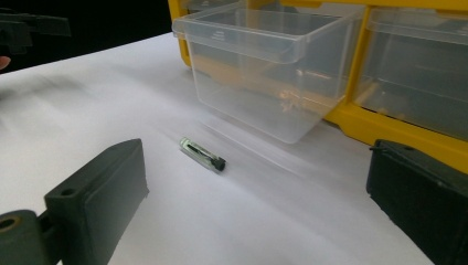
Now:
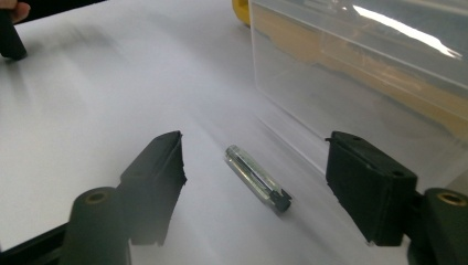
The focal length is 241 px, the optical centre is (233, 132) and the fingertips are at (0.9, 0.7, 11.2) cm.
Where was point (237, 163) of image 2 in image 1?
[189, 148]
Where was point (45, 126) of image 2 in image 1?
[26, 145]
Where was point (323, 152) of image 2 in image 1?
[248, 137]
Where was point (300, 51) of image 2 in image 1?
[230, 80]
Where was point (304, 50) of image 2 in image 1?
[232, 79]
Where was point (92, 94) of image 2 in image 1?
[67, 121]
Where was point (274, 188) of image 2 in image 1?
[214, 157]
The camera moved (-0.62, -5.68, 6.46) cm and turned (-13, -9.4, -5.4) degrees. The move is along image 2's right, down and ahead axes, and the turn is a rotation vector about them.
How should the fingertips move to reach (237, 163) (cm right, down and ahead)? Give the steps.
Same point in image 1: (189, 148)
Lens distortion: small
Corrected for the turn = (189, 148) rotated by (13, 9.4, 5.4) degrees = (230, 91)
Shift in y = 91 − 163 = -72 px
Pixels from centre = 91 − 132 = -41 px
Depth = (focal length × move down − pixels from centre × move ahead) ÷ shift = (241 × (-5.68) − (-41) × 6.46) ÷ (-72) = (-1368.88 − (-264.86)) ÷ (-72) = -1104.02 ÷ (-72) = 15.3 cm
Right of the camera = (x − centre x) × depth ÷ focal length = (237 − 233) × 15.3 ÷ 241 = 0.3 cm
Down from the camera = (y − centre y) × depth ÷ focal length = (163 − 132) × 15.3 ÷ 241 = 2.0 cm
Offset = (right, down, depth) − fingertips = (0.3, 2.0, 15.3) − (0.9, 0.7, 11.2) = (-0.6, 1.3, 4.1) cm
Between the fingers? no
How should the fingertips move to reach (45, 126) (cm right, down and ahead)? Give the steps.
Same point in image 1: (26, 145)
Lens distortion: small
Corrected for the turn = (26, 145) rotated by (13, 9.4, 5.4) degrees = (85, 75)
Shift in y = 75 − 126 = -51 px
Pixels from centre = 75 − 132 = -57 px
Depth = (focal length × move down − pixels from centre × move ahead) ÷ shift = (241 × (-5.68) − (-57) × 6.46) ÷ (-51) = (-1368.88 − (-368.22)) ÷ (-51) = -1000.66 ÷ (-51) = 19.6 cm
Right of the camera ≈ -15.5 cm
Down from the camera ≈ -0.5 cm
Offset = (right, down, depth) − fingertips = (-15.5, -0.5, 19.6) − (0.9, 0.7, 11.2) = (-16.4, -1.2, 8.4) cm
Between the fingers? no
